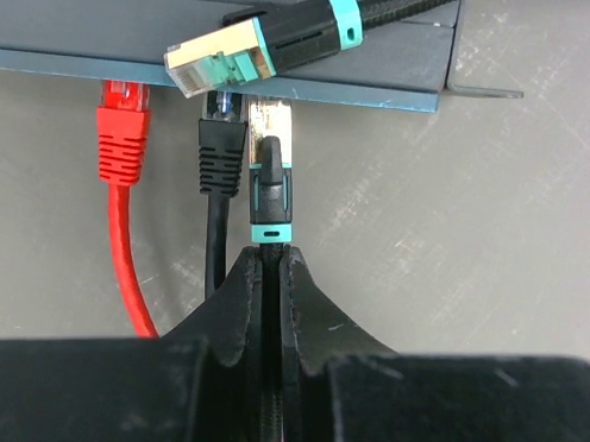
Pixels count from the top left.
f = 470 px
Let me know the depth of pixel (236, 428). Use metres. ~0.057 m.
Next: depth of pixel (434, 286) minus depth of pixel (270, 96). Use metres. ~0.061 m.
Given 0.07 m, is pixel (36, 247) nearer the camera than that? No.
Judge whether pixel (328, 228) lies more than 0.36 m away from the camera. No.
Pixel (476, 139) is how far from the camera? Use metres. ~0.163 m.
Is pixel (512, 214) at less than 0.07 m from the camera? No.
Judging from the image, how far is pixel (270, 96) from pixel (328, 228)? Use metres. ~0.066 m.
